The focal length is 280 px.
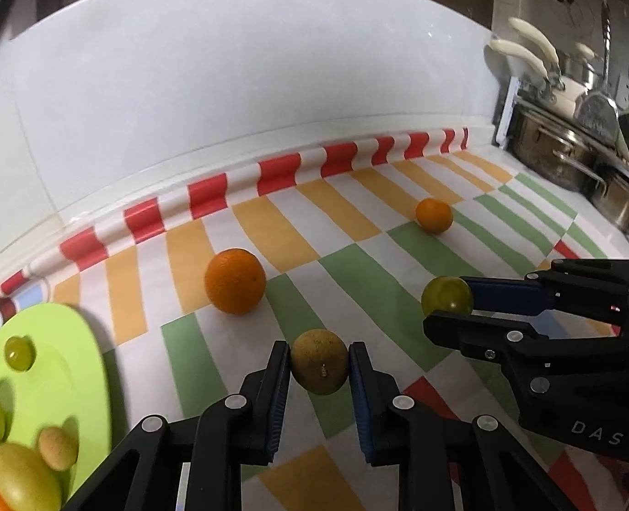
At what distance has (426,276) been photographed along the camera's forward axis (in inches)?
8.05

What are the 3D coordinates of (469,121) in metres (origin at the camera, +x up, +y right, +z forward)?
(0.256, 0.284, 0.424)

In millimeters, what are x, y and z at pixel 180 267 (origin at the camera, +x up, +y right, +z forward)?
(-8, -109, 211)

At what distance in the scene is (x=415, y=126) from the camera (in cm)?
36.0

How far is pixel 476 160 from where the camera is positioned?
1.260 ft

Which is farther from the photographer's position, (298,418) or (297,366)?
(298,418)

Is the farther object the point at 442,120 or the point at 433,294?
the point at 442,120

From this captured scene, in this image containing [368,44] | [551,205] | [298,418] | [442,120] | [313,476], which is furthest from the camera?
[442,120]

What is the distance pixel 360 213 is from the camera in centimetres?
26.3

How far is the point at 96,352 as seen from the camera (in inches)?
5.10

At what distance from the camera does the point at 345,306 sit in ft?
0.60

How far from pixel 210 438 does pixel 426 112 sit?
0.45 meters

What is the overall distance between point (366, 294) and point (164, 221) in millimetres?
195

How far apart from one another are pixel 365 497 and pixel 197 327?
5.68 inches

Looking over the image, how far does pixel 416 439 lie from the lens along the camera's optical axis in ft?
0.19

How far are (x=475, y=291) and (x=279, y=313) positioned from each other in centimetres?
12.1

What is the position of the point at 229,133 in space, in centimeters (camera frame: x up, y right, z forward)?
(12.1, -8.3, 25.0)

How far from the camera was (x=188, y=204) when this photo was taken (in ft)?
0.79

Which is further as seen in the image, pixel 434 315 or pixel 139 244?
pixel 139 244

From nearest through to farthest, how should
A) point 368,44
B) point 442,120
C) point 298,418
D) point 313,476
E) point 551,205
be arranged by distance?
point 313,476 < point 298,418 < point 368,44 < point 551,205 < point 442,120

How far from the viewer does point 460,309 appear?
0.13 meters

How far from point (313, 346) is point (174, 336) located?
0.359ft

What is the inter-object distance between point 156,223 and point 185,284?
8.2 centimetres
